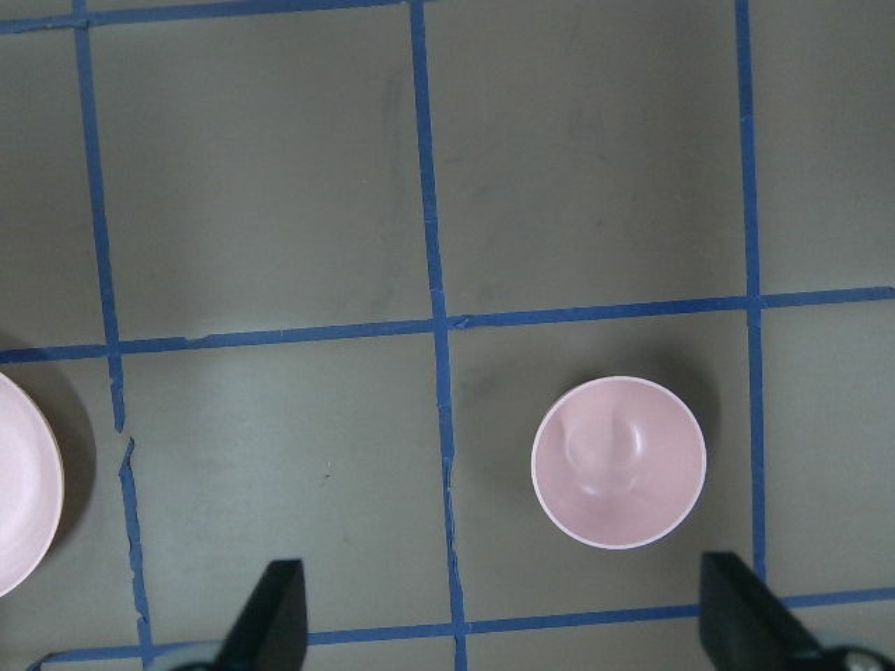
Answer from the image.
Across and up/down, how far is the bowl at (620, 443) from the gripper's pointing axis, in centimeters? Move 11.1 centimetres to the right and 5.4 centimetres down.
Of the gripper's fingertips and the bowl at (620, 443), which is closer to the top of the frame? The bowl at (620, 443) is nearer the top of the frame than the gripper's fingertips.
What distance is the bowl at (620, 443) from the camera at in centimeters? About 48.1 centimetres from the camera.
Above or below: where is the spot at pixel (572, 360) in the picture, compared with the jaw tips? In the picture, the spot at pixel (572, 360) is above the jaw tips.
